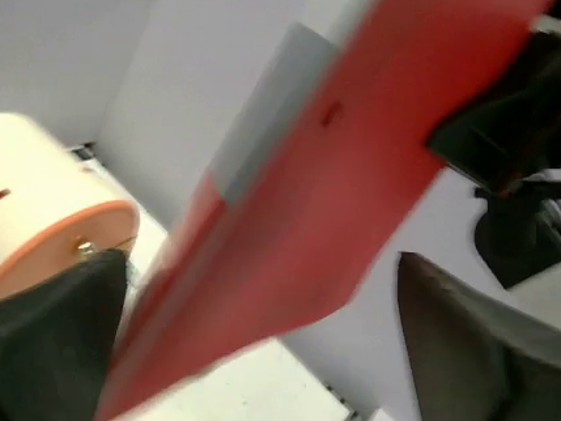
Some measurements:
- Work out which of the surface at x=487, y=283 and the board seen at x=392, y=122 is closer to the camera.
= board seen at x=392, y=122
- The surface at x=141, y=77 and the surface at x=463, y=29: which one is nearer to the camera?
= surface at x=463, y=29
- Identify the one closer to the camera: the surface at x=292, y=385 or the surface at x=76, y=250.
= surface at x=76, y=250
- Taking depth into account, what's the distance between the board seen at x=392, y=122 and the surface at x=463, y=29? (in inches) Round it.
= 2
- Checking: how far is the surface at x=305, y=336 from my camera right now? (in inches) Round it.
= 36
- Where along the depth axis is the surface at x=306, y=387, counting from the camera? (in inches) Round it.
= 33
